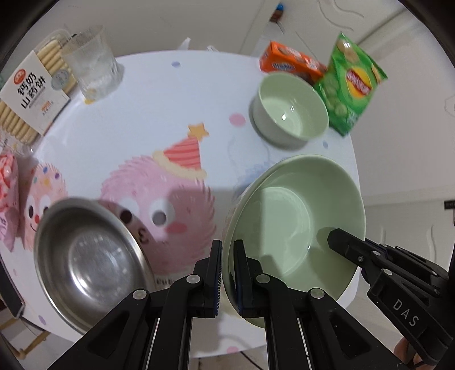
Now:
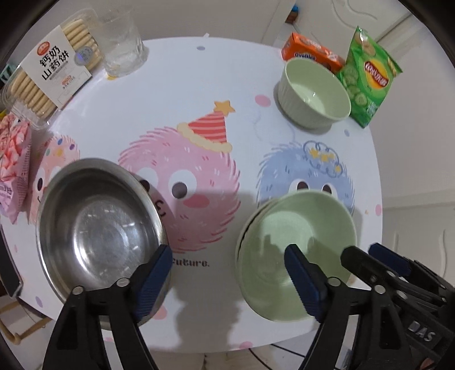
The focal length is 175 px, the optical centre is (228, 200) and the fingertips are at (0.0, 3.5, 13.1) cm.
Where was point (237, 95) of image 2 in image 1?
[211, 117]
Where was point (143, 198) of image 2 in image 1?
[124, 233]
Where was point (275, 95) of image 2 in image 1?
[250, 113]
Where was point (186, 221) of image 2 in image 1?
[167, 246]
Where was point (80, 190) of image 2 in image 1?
[70, 223]
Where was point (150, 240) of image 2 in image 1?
[135, 266]
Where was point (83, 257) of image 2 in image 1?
[80, 281]
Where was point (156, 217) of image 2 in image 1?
[137, 249]
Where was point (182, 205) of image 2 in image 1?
[163, 232]
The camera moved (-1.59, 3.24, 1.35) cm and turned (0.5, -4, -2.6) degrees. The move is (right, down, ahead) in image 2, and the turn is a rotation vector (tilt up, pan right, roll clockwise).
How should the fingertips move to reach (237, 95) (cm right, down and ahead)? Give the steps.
Match in image 1: (211, 117)
Lens distortion: too large to triangulate
Depth: about 22.2 cm
Right of the camera: about 1.2 cm
Down from the camera: about -15.1 cm
Offset = (right, down, depth) - fingertips = (1.2, -15.1, 22.2) - (0.0, 3.5, 13.1) = (1.2, -18.6, 9.1) cm
If I closed now, would that point be between the fingertips? no
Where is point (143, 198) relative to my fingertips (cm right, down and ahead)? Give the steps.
Match in image 1: (124, 233)
Lens distortion: too large to triangulate
Depth: about 13.8 cm
Right of the camera: about -7.3 cm
Down from the camera: about -0.1 cm
Offset = (right, down, depth) - fingertips = (-7.3, -0.1, 13.8) - (0.0, 3.5, 13.1) = (-7.3, -3.6, 0.7) cm
If I closed now, would that point be between the fingertips? no
